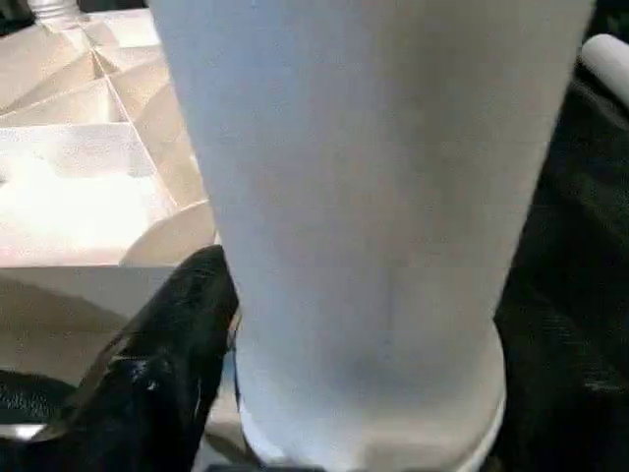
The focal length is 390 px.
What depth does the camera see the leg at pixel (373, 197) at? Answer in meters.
0.044 m.
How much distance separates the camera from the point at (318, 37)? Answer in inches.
1.4 in.
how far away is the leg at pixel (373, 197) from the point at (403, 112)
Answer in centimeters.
1.0 cm.
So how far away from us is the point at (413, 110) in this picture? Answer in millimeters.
39 mm.
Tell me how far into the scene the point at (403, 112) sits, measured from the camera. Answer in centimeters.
3.9 cm.
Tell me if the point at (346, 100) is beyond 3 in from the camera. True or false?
False.
